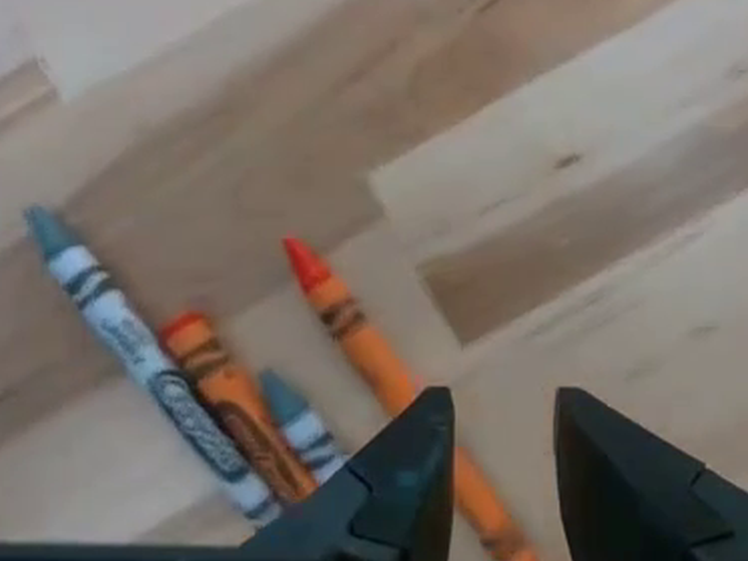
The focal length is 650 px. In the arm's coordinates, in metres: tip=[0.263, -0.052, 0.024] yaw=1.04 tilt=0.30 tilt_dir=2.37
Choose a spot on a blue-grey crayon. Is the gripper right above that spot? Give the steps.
Blue-grey crayon: pixel (111, 315)
Where the gripper would land: (485, 383)
Gap right in the image ≈ -0.079 m
Gap up in the image ≈ 0.016 m
Image right, in the arm's axes = (cos(yaw), sin(yaw)) = (cos(1.04), sin(1.04)) = (0.506, 0.862)
Image up, in the arm's axes = (-sin(yaw), cos(yaw)) = (-0.862, 0.506)
Move = gap right × image right + gap up × image up = -0.079 × (0.506, 0.862) + 0.016 × (-0.862, 0.506) = (-0.054, -0.060) m
Goal = tip + move = (0.263, -0.052) + (-0.054, -0.060) = (0.209, -0.112) m
Length of the move = √((-0.054)² + (-0.060)²) = 0.081 m
Lined up (within 0.02 m)? 0.081 ≥ 0.02, so no
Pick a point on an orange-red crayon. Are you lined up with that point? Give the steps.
Orange-red crayon: pixel (363, 345)
Where the gripper would land: (485, 383)
Gap right in the image ≈ -0.027 m
Gap up in the image ≈ 0.008 m
Image right, in the arm's axes = (cos(yaw), sin(yaw)) = (cos(1.04), sin(1.04)) = (0.506, 0.862)
Image up, in the arm's axes = (-sin(yaw), cos(yaw)) = (-0.862, 0.506)
Move = gap right × image right + gap up × image up = -0.027 × (0.506, 0.862) + 0.008 × (-0.862, 0.506) = (-0.021, -0.019) m
Goal = tip + move = (0.263, -0.052) + (-0.021, -0.019) = (0.242, -0.071) m
Length of the move = √((-0.021)² + (-0.019)²) = 0.028 m
Lined up (within 0.02 m)? 0.028 ≥ 0.02, so no
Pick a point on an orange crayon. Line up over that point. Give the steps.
Orange crayon: pixel (227, 383)
Where the gripper would land: (485, 383)
Gap right in the image ≈ -0.057 m
Gap up in the image ≈ 0.002 m
Image right, in the arm's axes = (cos(yaw), sin(yaw)) = (cos(1.04), sin(1.04)) = (0.506, 0.862)
Image up, in the arm's axes = (-sin(yaw), cos(yaw)) = (-0.862, 0.506)
Move = gap right × image right + gap up × image up = -0.057 × (0.506, 0.862) + 0.002 × (-0.862, 0.506) = (-0.031, -0.048) m
Goal = tip + move = (0.263, -0.052) + (-0.031, -0.048) = (0.232, -0.100) m
Length of the move = √((-0.031)² + (-0.048)²) = 0.057 m
Lined up to begin with (within 0.02 m)? 0.057 ≥ 0.02, so no
